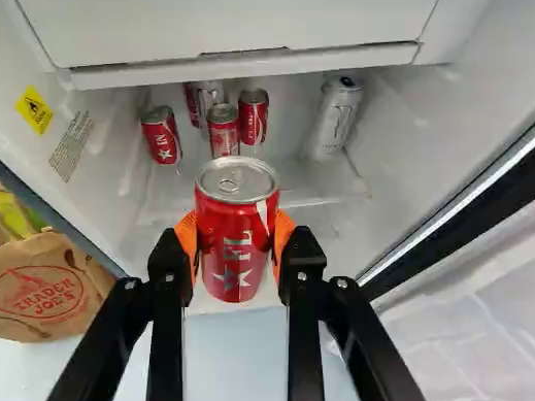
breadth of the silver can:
6.3 centimeters
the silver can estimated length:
15.7 centimeters
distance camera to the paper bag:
53.9 centimeters
